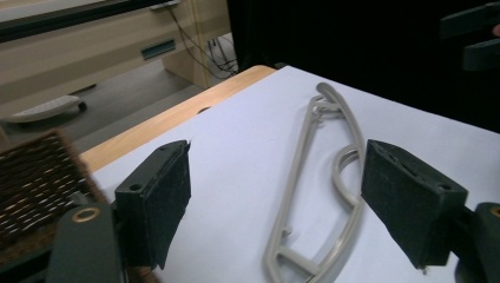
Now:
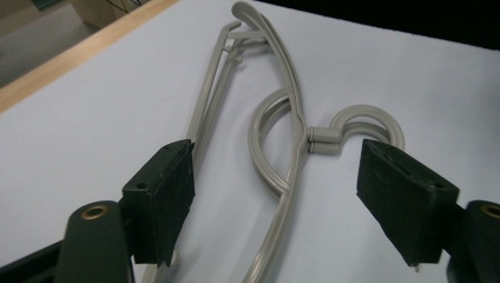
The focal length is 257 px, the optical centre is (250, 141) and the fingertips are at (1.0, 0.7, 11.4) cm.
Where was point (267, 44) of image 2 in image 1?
[340, 112]
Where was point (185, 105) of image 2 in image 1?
[283, 146]
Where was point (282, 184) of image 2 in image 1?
[354, 199]
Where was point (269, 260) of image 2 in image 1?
[345, 245]
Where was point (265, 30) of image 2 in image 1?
[340, 102]
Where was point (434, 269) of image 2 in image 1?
[442, 272]
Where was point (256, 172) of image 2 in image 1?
[334, 191]
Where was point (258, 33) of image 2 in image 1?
[335, 105]
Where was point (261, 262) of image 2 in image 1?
[340, 244]
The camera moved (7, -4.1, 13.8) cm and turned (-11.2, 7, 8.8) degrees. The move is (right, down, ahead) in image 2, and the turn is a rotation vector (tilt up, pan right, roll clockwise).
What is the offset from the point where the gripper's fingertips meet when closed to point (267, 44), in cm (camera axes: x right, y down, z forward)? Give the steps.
Same point in image 1: (340, 112)
Lens distortion: small
Corrected for the turn = (340, 112) rotated by (11.2, -7, -8.8) degrees = (300, 50)
Shift in x = 300 - 267 = 33 px
Pixels from centre = 300 - 250 = 50 px
Depth = (focal length * move right - pixels from centre * move ahead) / shift = (257 * 7 - 50 * 13.8) / 33 = (1799 - 690) / 33 = 1109 / 33 = 33.6 cm
Right of the camera = (x - centre x) * depth / focal length = (267 - 250) * 33.6 / 257 = 2.2 cm
Down from the camera = (y - centre y) * depth / focal length = (44 - 141) * 33.6 / 257 = -12.7 cm
From the fingertips = (right, down, depth) - fingertips = (2.2, -12.7, 33.6) - (1.0, 0.7, 11.4) = (1.2, -13.4, 22.2) cm
Between the fingers? no
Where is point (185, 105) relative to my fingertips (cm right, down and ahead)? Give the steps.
Same point in image 1: (283, 146)
Lens distortion: small
Corrected for the turn = (283, 146) rotated by (11.2, -7, -8.8) degrees = (248, 93)
Shift in x = 248 - 185 = 63 px
Pixels from centre = 248 - 250 = -2 px
Depth = (focal length * move right - pixels from centre * move ahead) / shift = (257 * 7 - (-2) * 13.8) / 63 = (1799 - (-27.6)) / 63 = 1826.6 / 63 = 29.0 cm
Right of the camera = (x - centre x) * depth / focal length = (185 - 250) * 29.0 / 257 = -7.3 cm
Down from the camera = (y - centre y) * depth / focal length = (105 - 141) * 29.0 / 257 = -4.1 cm
From the fingertips = (right, down, depth) - fingertips = (-7.3, -4.1, 29.0) - (1.0, 0.7, 11.4) = (-8.3, -4.8, 17.6) cm
Between the fingers? no
